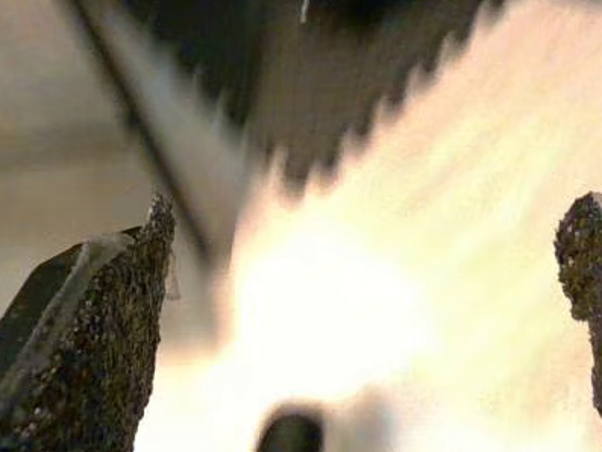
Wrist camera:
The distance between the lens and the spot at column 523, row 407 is 62.8 centimeters.
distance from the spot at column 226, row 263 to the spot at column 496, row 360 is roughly 32.6 centimeters
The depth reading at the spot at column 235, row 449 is 67.1 centimeters.
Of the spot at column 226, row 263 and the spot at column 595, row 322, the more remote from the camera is the spot at column 226, row 263.
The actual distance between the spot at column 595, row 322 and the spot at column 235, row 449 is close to 62.7 centimeters.
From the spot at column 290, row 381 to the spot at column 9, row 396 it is 64.5 centimeters.
